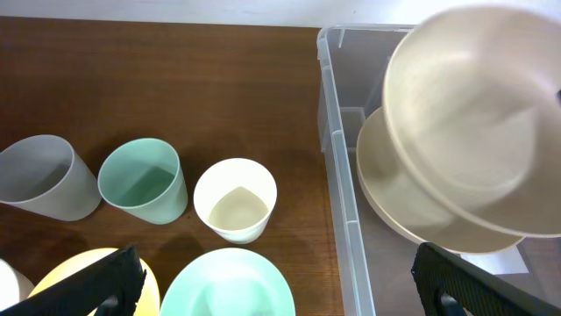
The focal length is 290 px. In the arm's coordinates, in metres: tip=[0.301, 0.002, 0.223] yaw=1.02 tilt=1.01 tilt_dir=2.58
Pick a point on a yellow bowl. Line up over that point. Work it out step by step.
Yellow bowl: at (149, 302)
Where the gripper would land: (272, 311)
Offset right in the picture ≈ -0.123 m
Offset up in the picture ≈ 0.004 m
Picture right, in the arm's axes = (cos(yaw), sin(yaw)) = (cos(1.02), sin(1.02)) = (0.523, 0.852)
Picture up, in the arm's axes = (-sin(yaw), cos(yaw)) = (-0.852, 0.523)
Move = offset right × picture right + offset up × picture up = -0.123 × (0.523, 0.852) + 0.004 × (-0.852, 0.523) = (-0.068, -0.103) m
Target = tip + move = (0.301, 0.002) + (-0.068, -0.103) = (0.233, -0.101) m
Length of the move = √((-0.068)² + (-0.103)²) = 0.123 m
Lined up to begin with (within 0.02 m)? 0.123 ≥ 0.02, so no
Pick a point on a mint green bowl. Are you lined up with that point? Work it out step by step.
Mint green bowl: at (230, 284)
Where the gripper would land: (272, 311)
Offset right in the picture ≈ -0.045 m
Offset up in the picture ≈ 0.023 m
Picture right, in the arm's axes = (cos(yaw), sin(yaw)) = (cos(1.02), sin(1.02)) = (0.523, 0.852)
Picture up, in the arm's axes = (-sin(yaw), cos(yaw)) = (-0.852, 0.523)
Move = offset right × picture right + offset up × picture up = -0.045 × (0.523, 0.852) + 0.023 × (-0.852, 0.523) = (-0.043, -0.026) m
Target = tip + move = (0.301, 0.002) + (-0.043, -0.026) = (0.258, -0.024) m
Length of the move = √((-0.043)² + (-0.026)²) = 0.050 m
Lined up (within 0.02 m)? 0.050 ≥ 0.02, so no
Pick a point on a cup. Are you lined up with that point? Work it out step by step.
Cup: at (141, 183)
Where the gripper would land: (272, 311)
Offset right in the picture ≈ -0.158 m
Offset up in the picture ≈ 0.129 m
Picture right, in the arm's axes = (cos(yaw), sin(yaw)) = (cos(1.02), sin(1.02)) = (0.523, 0.852)
Picture up, in the arm's axes = (-sin(yaw), cos(yaw)) = (-0.852, 0.523)
Move = offset right × picture right + offset up × picture up = -0.158 × (0.523, 0.852) + 0.129 × (-0.852, 0.523) = (-0.193, -0.067) m
Target = tip + move = (0.301, 0.002) + (-0.193, -0.067) = (0.108, -0.065) m
Length of the move = √((-0.193)² + (-0.067)²) = 0.204 m
Lined up (within 0.02 m)? 0.204 ≥ 0.02, so no
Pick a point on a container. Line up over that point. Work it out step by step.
Container: at (355, 46)
Where the gripper would land: (272, 311)
Offset right in the picture ≈ 0.090 m
Offset up in the picture ≈ 0.271 m
Picture right, in the arm's axes = (cos(yaw), sin(yaw)) = (cos(1.02), sin(1.02)) = (0.523, 0.852)
Picture up, in the arm's axes = (-sin(yaw), cos(yaw)) = (-0.852, 0.523)
Move = offset right × picture right + offset up × picture up = 0.090 × (0.523, 0.852) + 0.271 × (-0.852, 0.523) = (-0.184, 0.218) m
Target = tip + move = (0.301, 0.002) + (-0.184, 0.218) = (0.117, 0.220) m
Length of the move = √((-0.184)² + 0.218²) = 0.285 m
Lined up to begin with (within 0.02 m)? 0.285 ≥ 0.02, so no
